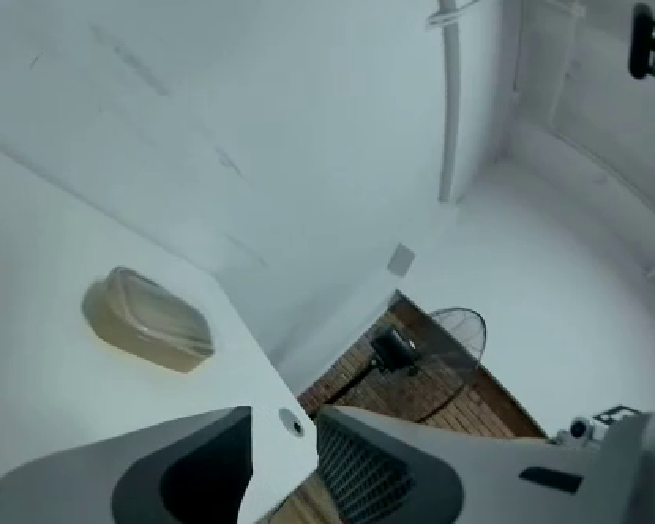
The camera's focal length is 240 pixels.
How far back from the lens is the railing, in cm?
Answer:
no railing in this image
Is pixel [177, 313] or is pixel [461, 379] the farther one from the camera?
Answer:
pixel [461, 379]
What's the depth to pixel [240, 286], in cm?
Answer:
81.9 cm
Point to the container.
Answer:
[149, 319]
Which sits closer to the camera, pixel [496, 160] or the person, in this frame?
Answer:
not found
